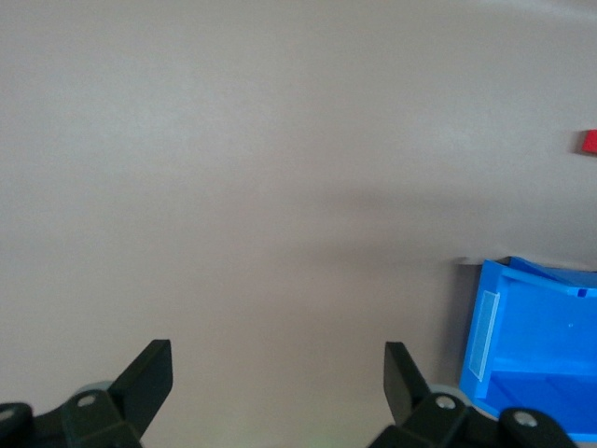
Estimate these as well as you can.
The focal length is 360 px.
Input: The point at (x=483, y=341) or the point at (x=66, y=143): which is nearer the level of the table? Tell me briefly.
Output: It's the point at (x=66, y=143).
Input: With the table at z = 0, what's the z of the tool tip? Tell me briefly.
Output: I'd estimate 0.44 metres.
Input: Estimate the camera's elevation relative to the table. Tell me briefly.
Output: It's 0.58 metres up.
